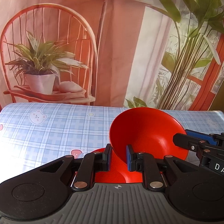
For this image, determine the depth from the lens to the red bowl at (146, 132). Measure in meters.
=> About 0.203 meters from the camera.
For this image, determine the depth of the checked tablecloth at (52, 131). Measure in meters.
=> About 0.291 meters from the camera.
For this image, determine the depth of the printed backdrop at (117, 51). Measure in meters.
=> About 0.341 meters from the camera.
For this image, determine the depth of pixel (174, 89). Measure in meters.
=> About 0.419 meters from the camera.
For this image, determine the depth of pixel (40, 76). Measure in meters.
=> About 0.383 meters from the camera.
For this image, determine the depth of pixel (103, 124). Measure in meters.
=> About 0.326 meters from the camera.
